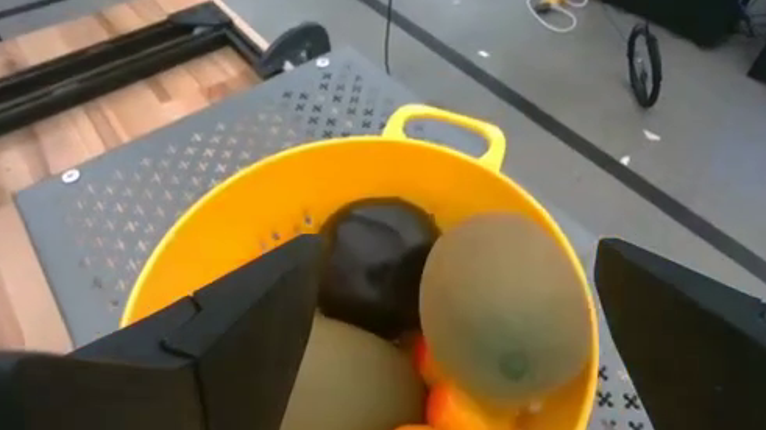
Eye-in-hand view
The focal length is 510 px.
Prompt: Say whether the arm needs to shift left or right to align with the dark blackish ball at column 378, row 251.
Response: left

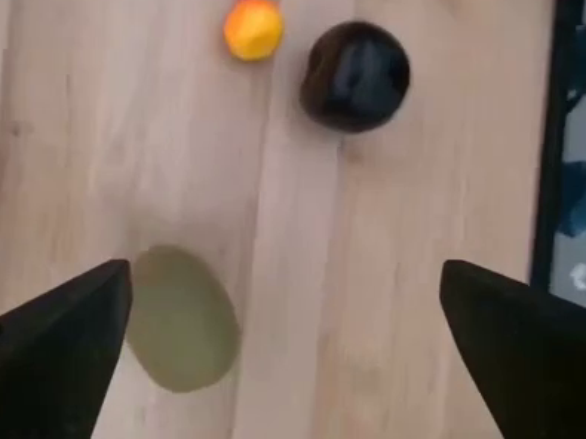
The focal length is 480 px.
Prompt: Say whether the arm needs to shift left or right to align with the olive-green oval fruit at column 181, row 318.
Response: left

